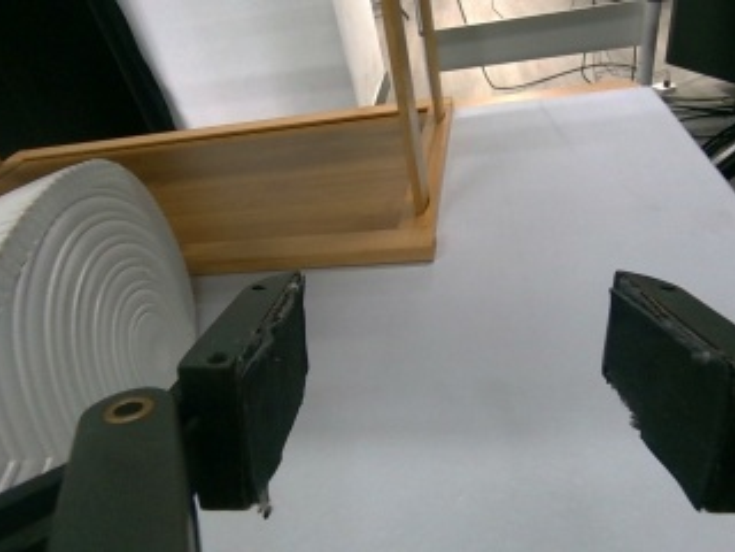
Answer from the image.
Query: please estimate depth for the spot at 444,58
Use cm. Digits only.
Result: 178.3
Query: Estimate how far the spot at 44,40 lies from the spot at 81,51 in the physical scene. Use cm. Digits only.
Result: 8.2
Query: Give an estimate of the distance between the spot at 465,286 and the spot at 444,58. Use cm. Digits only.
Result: 174.0
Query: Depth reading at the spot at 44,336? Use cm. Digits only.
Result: 15.5
